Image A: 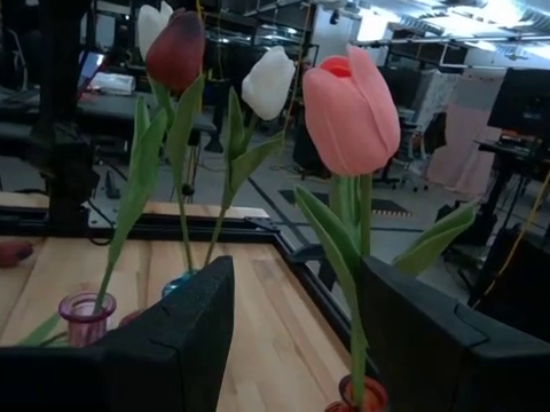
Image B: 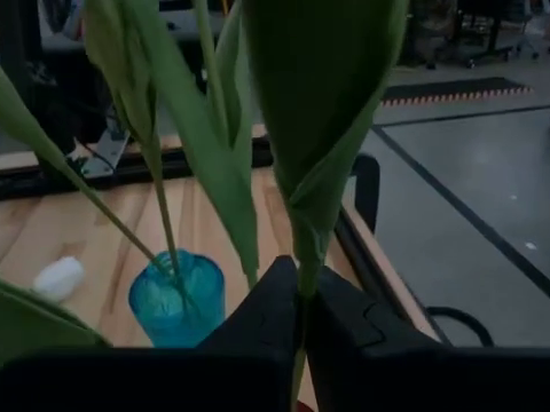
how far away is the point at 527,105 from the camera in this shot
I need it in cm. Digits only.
289.3
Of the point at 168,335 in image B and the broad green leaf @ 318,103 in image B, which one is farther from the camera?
point at 168,335 in image B
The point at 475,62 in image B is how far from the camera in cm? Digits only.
384.3
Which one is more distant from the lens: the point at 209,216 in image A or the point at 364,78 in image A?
point at 209,216 in image A
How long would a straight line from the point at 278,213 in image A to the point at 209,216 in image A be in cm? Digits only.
247.3
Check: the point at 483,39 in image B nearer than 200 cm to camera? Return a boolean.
False
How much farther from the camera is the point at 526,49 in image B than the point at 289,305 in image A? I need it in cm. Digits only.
350.9
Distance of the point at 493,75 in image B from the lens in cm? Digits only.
355.6
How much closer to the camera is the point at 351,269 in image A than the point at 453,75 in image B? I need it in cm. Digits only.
341.3
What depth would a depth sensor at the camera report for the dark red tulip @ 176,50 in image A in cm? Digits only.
21.3
